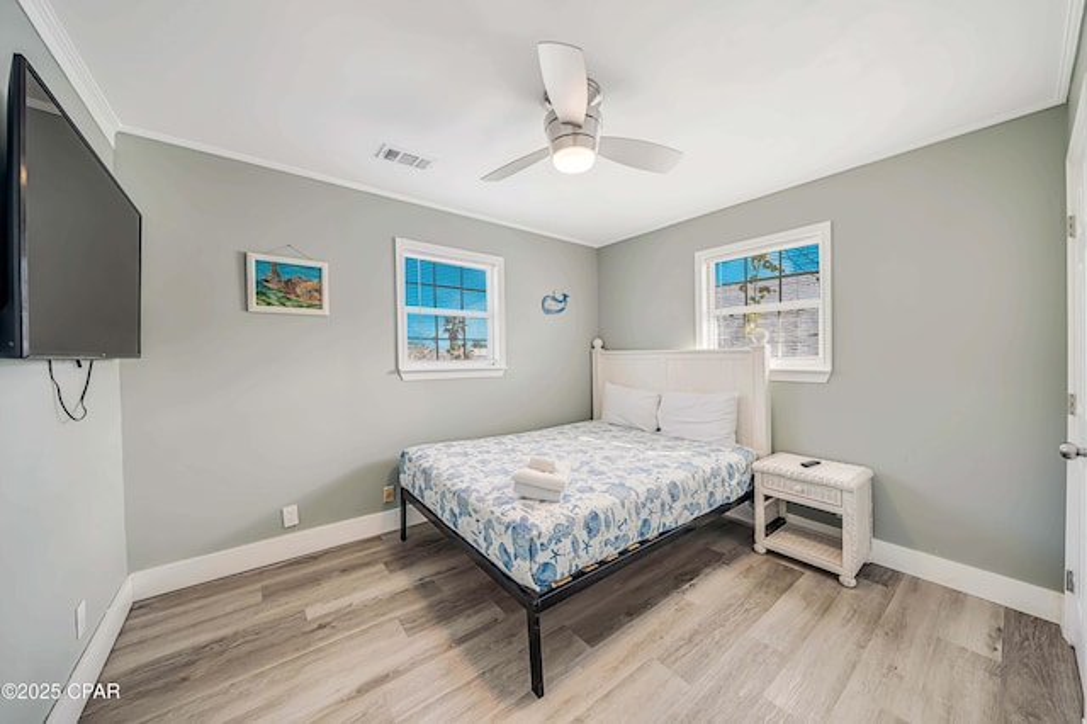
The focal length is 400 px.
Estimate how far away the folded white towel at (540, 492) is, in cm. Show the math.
Endpoints: (513, 490), (561, 498)
True size ≈ 22.1 cm
Size in pixels = √((561 − 513)² + (498 − 490)²) = 49 px
Depth = focal length × true size ÷ size in pixels = 400 × 22.1 ÷ 49 = 180.4 cm
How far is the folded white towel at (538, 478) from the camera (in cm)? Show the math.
Endpoints: (512, 475), (565, 484)
True size ≈ 24.4 cm
Size in pixels = √((565 − 512)² + (484 − 475)²) = 54 px
Depth = focal length × true size ÷ size in pixels = 400 × 24.4 ÷ 54 = 180.7 cm
